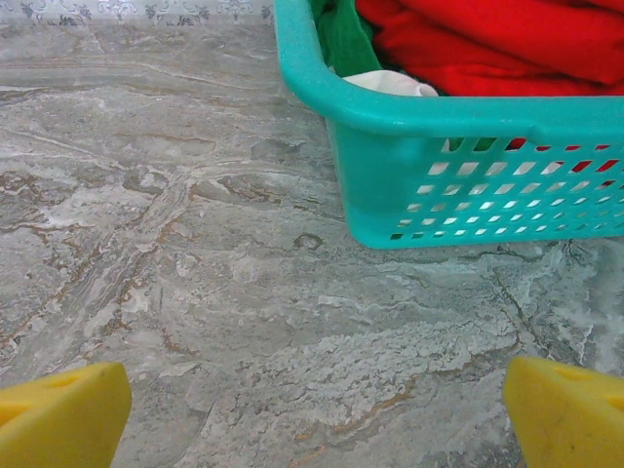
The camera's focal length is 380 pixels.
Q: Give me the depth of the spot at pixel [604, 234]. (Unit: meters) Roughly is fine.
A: Its depth is about 0.20 m.
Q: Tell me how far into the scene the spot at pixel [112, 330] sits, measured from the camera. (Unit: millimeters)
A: The spot at pixel [112, 330] sits about 165 mm away.
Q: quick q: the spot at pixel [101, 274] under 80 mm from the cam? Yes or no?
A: no
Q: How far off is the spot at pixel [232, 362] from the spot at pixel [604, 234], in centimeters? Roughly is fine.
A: About 20 cm apart.
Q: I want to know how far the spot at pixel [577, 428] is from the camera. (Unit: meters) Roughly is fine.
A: Around 0.07 m.
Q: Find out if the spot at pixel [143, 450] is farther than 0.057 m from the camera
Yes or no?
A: yes
